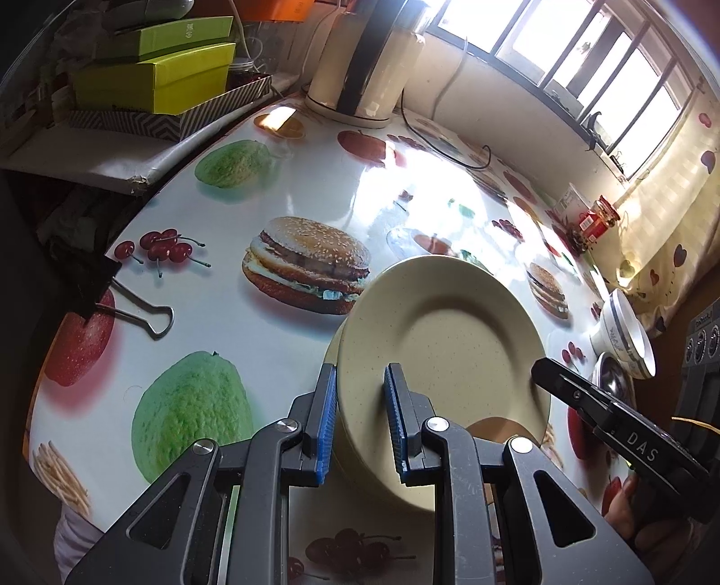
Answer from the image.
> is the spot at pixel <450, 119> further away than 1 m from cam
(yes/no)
No.
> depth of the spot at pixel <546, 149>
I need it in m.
0.488 m.
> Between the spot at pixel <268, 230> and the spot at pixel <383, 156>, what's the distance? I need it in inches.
8.0 in.
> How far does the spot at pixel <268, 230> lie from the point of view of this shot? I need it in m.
0.202 m.
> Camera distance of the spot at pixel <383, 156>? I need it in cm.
31.9 cm.
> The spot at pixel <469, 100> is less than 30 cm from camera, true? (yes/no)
No.
